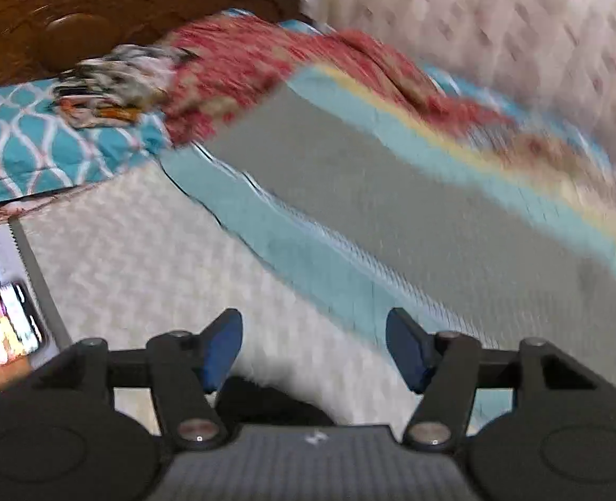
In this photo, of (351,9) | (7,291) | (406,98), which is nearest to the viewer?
(7,291)

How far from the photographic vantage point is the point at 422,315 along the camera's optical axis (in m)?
0.40

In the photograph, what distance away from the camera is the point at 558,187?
497 millimetres

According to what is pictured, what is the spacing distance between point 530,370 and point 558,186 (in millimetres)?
549

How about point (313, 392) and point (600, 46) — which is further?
point (600, 46)

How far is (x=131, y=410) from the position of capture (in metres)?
0.27

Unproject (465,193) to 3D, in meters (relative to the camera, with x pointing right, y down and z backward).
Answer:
(0.217, -0.078, -0.509)

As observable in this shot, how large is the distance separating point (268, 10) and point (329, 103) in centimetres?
65.6

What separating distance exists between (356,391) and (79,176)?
1.759ft

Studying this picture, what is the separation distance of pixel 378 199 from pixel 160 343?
0.45 metres

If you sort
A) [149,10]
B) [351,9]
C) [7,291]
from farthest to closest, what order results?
1. [351,9]
2. [149,10]
3. [7,291]

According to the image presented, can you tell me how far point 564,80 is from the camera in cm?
84.3

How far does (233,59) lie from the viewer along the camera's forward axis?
2.431 feet

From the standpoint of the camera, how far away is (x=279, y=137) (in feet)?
2.07

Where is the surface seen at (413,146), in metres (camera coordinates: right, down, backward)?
(0.167, -0.164, -0.590)

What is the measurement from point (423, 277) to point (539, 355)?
1.175ft

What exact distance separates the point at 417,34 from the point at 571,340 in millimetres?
1094

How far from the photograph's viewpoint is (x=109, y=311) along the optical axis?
35.3cm

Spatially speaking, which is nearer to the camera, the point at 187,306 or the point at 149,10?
the point at 187,306

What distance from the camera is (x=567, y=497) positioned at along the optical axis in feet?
0.13

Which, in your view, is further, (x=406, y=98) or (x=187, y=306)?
(x=406, y=98)

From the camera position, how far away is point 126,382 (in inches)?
3.28

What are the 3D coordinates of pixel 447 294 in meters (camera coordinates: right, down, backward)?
(0.152, 0.049, -0.412)
